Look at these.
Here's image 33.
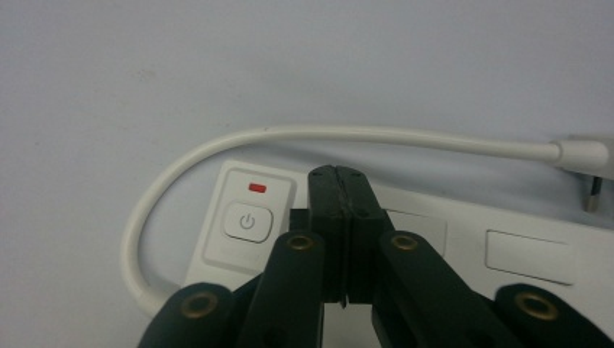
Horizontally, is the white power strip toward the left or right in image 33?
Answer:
Right.
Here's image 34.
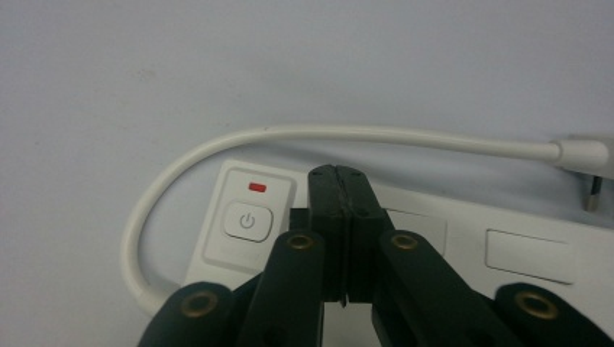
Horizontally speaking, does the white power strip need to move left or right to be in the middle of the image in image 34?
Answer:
Left.
